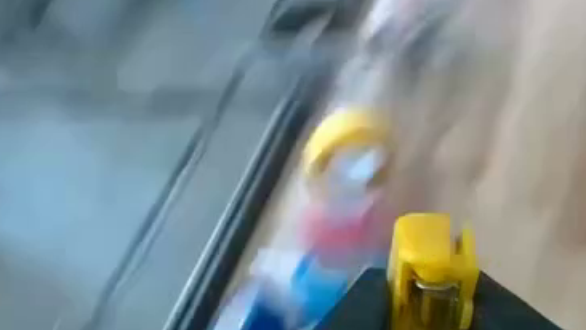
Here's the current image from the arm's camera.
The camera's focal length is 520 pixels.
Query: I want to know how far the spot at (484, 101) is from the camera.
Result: It's roughly 41.0 centimetres from the lens.
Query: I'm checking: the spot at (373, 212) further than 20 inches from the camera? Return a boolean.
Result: false
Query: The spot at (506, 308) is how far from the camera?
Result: Somewhere near 7.9 centimetres.
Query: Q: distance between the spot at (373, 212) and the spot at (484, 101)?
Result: Roughly 15.3 centimetres in a straight line.
